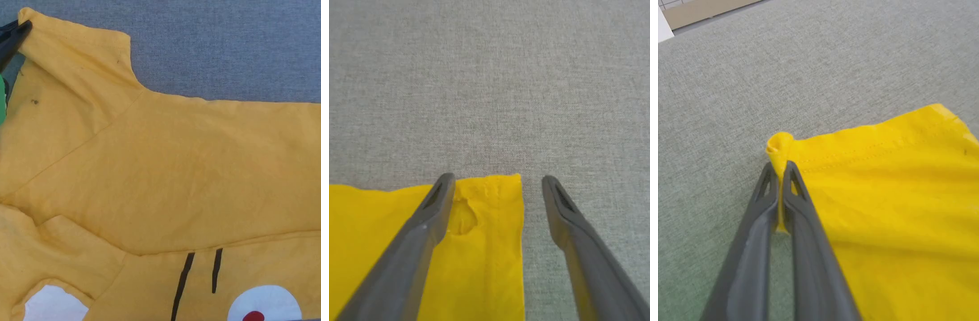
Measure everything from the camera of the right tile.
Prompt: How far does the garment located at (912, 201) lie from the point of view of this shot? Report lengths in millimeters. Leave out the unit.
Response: 123

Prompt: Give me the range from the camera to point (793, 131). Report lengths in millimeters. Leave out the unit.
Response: 116

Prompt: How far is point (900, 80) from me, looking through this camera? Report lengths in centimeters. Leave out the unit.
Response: 14.2

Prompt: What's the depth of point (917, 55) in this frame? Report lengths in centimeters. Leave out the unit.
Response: 15.3

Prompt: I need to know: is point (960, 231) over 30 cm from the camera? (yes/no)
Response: No.

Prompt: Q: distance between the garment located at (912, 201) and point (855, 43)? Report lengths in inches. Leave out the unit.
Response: 4.1

